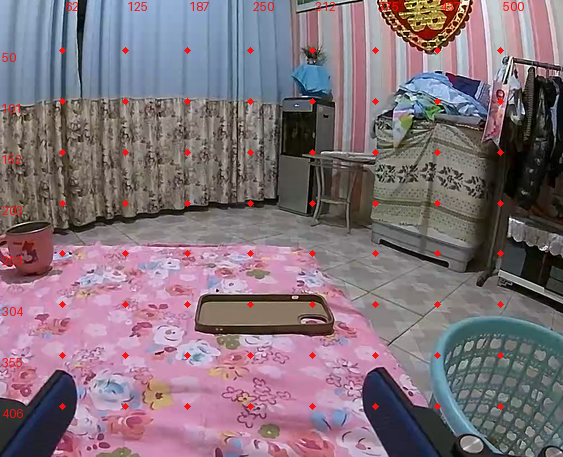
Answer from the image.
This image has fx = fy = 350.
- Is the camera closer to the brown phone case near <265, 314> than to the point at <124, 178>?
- yes
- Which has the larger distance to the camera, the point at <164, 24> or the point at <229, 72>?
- the point at <229, 72>
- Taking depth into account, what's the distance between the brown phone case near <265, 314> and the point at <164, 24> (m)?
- 2.71 m
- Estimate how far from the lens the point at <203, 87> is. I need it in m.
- 2.66 m
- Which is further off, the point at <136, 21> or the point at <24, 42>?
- the point at <136, 21>
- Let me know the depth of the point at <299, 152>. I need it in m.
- 3.02 m
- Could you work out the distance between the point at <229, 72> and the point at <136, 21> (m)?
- 0.91 m
